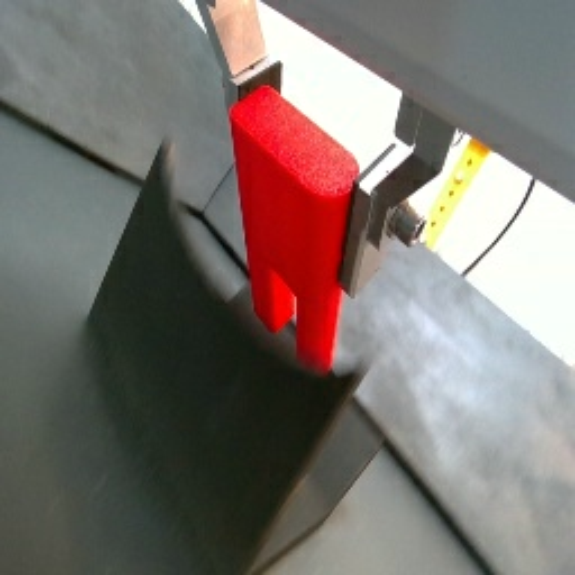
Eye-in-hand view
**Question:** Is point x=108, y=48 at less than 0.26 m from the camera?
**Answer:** Nope

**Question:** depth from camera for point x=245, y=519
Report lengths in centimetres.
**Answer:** Estimated at 11.4 cm.

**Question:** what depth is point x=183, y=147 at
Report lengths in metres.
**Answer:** The camera is 0.441 m from point x=183, y=147.

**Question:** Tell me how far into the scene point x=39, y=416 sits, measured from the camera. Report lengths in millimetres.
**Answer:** About 118 mm.

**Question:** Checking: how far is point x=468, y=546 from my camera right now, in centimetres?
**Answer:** I'd say 26.7 cm.

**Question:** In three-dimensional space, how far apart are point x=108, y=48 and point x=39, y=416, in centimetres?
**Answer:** Best guess: 34.3 cm.

